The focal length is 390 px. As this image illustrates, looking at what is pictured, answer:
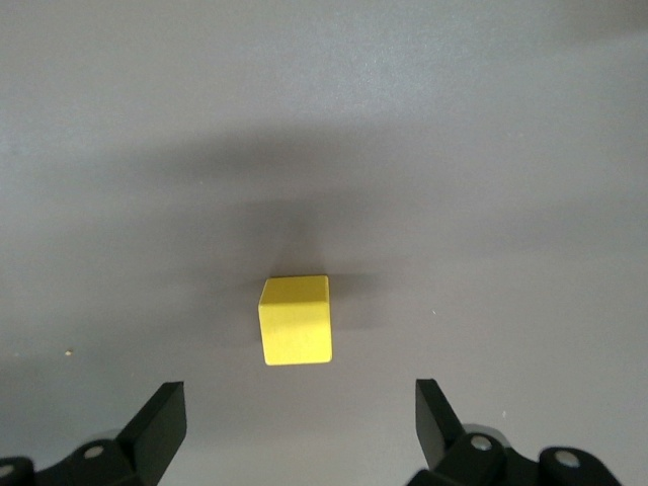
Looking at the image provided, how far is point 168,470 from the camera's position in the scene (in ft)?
1.258

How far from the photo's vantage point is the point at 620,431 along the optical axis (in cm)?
36.9

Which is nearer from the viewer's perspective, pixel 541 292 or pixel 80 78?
pixel 80 78

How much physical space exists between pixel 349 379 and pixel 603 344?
0.224 m

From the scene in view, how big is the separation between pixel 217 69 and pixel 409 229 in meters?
0.182

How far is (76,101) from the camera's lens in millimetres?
276

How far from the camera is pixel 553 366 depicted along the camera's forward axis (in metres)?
0.346

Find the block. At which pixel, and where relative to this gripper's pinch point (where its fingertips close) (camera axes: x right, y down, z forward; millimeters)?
[295, 319], offset (-11, -7, 114)

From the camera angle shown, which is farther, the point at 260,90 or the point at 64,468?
the point at 260,90

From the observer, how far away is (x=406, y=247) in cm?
31.1

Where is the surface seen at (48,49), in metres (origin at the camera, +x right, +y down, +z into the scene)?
(-0.190, -0.133, 0.265)

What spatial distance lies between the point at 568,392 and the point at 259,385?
282 millimetres

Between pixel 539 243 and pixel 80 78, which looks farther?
pixel 539 243

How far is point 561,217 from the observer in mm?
303

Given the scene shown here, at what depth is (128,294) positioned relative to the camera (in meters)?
0.324

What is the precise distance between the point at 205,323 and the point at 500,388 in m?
0.270

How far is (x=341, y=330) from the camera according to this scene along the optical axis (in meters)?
0.335

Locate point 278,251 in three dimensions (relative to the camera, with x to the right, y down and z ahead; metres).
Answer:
(-0.038, 0.006, 0.312)
